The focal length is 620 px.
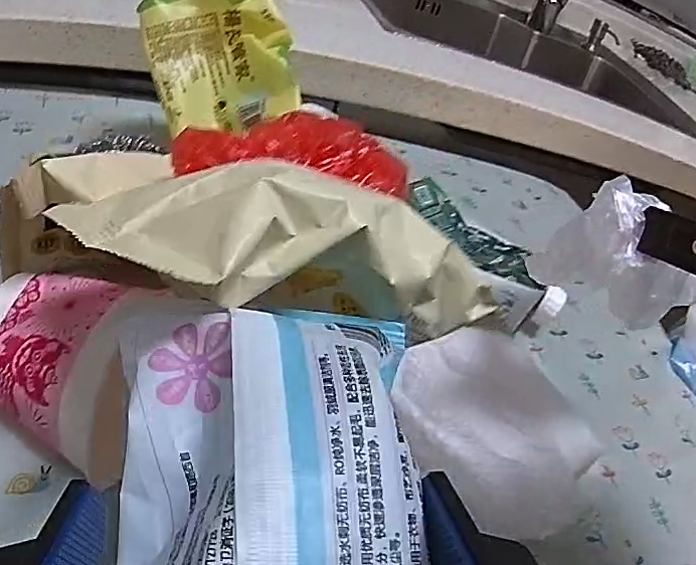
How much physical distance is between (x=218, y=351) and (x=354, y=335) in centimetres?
2.9

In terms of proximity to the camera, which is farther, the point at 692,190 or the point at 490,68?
the point at 692,190

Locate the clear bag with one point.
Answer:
(603,244)

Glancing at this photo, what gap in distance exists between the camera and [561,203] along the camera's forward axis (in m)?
0.581

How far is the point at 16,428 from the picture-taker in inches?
9.44

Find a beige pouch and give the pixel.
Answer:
[251, 234]

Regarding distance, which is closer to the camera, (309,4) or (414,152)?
(414,152)

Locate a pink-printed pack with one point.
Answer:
(30, 355)

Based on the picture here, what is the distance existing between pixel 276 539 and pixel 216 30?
0.343 metres

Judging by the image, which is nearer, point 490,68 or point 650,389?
point 650,389

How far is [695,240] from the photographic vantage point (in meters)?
0.199

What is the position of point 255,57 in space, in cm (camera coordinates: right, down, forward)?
(-5.2, -13.7, 35.6)

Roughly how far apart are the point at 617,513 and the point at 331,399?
263 millimetres

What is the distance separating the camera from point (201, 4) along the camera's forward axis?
0.356 meters

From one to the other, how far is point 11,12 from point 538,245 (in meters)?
0.477

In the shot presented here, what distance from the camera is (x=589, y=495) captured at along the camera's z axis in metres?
0.306

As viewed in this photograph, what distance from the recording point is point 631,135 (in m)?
0.628

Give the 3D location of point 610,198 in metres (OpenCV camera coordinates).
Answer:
(0.105, -0.034, 0.229)

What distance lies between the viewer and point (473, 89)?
1.797ft

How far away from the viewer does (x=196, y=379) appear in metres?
0.124
